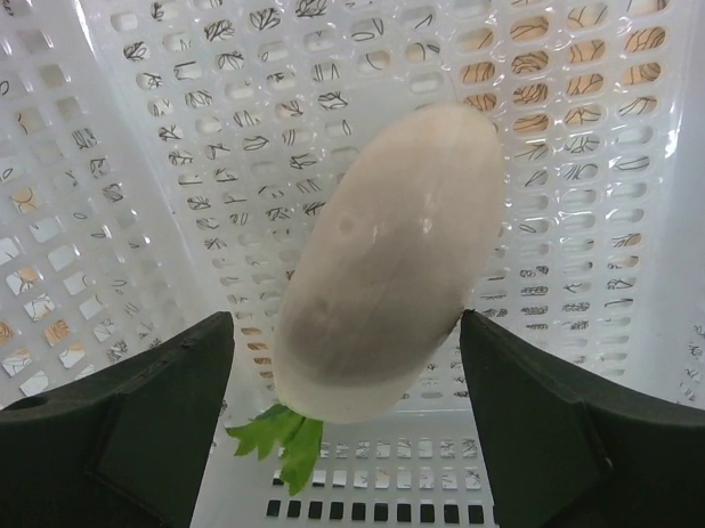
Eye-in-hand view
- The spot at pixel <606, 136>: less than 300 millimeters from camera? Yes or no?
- yes
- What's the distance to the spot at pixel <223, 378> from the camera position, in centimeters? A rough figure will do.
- 14 centimeters from the camera.
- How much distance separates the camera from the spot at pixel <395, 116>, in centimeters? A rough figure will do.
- Roughly 15 centimeters.
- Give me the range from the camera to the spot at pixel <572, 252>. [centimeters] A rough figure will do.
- The camera is 17 centimeters from the spot at pixel <572, 252>.
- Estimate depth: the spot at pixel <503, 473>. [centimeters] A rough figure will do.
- The depth is 11 centimeters.
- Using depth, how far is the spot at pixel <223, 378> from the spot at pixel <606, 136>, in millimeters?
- 145 millimeters
